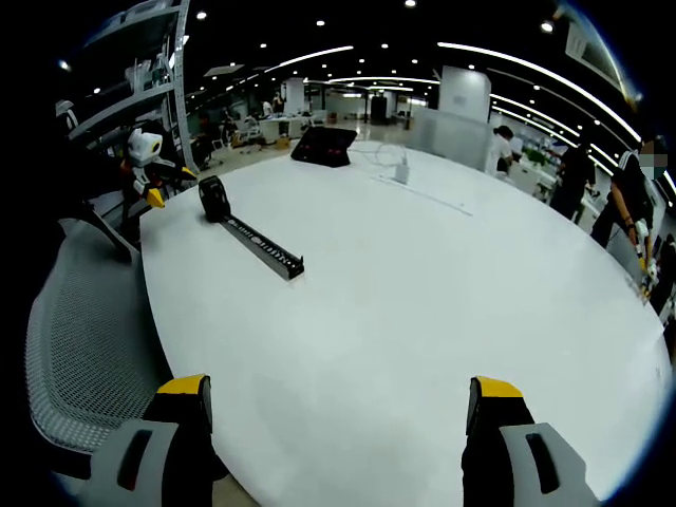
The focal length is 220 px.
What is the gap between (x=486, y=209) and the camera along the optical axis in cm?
46.0

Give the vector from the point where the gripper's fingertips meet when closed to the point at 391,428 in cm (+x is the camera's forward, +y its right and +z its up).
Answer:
(2.1, 3.8, -6.9)

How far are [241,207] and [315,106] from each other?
5805 mm

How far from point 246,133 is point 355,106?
9.403 feet

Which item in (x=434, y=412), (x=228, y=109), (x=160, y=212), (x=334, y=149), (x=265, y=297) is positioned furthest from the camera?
(x=228, y=109)

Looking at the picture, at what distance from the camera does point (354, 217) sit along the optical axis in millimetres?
389

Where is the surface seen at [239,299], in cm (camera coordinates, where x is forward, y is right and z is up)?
(24.7, -12.1, -3.6)

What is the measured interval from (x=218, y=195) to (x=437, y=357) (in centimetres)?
44.5

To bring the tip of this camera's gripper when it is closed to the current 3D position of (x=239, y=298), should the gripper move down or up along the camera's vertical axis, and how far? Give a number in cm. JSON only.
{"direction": "up", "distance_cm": 2.6}

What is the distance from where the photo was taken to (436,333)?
216mm

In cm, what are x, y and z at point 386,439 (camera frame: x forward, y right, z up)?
(13.9, 3.7, -13.7)

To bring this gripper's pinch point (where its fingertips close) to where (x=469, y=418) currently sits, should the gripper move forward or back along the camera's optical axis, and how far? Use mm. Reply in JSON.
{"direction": "back", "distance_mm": 49}

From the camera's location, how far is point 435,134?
95.8 centimetres

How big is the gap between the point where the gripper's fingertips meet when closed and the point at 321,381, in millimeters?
68

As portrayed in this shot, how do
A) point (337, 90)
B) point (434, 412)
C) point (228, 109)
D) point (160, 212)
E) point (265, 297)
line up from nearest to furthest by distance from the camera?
point (434, 412)
point (265, 297)
point (160, 212)
point (228, 109)
point (337, 90)

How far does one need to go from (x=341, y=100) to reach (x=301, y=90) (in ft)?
3.606

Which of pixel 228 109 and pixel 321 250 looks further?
pixel 228 109

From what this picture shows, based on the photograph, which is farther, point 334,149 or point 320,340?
point 334,149

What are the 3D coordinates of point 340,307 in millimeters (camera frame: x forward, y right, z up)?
(241, 0, -42)

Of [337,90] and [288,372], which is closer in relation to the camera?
[288,372]

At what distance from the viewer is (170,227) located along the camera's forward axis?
0.385m

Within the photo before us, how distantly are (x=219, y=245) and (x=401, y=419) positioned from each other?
0.349 meters

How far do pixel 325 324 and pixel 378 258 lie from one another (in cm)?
12.7

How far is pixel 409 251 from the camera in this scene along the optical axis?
0.318m

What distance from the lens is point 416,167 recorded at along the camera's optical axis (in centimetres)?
67.1

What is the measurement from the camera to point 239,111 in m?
3.909

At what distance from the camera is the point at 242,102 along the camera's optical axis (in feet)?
12.590
